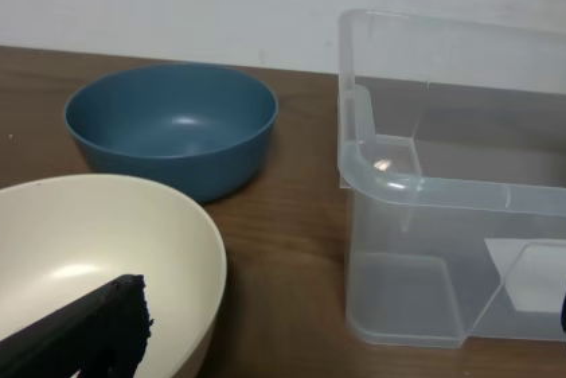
> Is the dark blue round bowl at pixel (170, 121) leftwards compared to the claw?
yes
> Lateral offset, tool tip to the white bowl at pixel (35, 242), in cm? Count right as positive.
-19.5
> Project the fingertip-to-dark blue round bowl at pixel (170, 121) vector onto the approach axis: how long is it, in cm?
32.5
> In the direction the gripper is pointing, how far off is the white bowl at pixel (35, 242), in cm?
14.4
